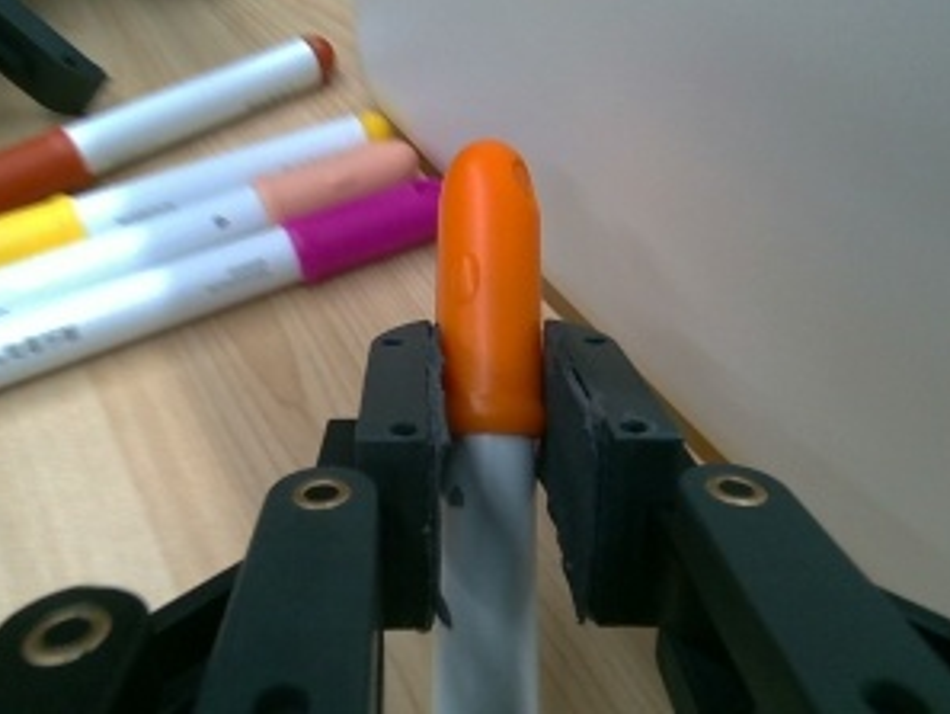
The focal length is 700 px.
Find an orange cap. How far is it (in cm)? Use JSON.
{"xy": [490, 212], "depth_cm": 10.6}
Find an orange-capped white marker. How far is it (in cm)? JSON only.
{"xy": [75, 152], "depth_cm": 19.4}
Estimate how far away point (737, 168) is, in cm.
10.4
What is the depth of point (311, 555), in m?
0.06
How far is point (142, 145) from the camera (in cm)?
20.5
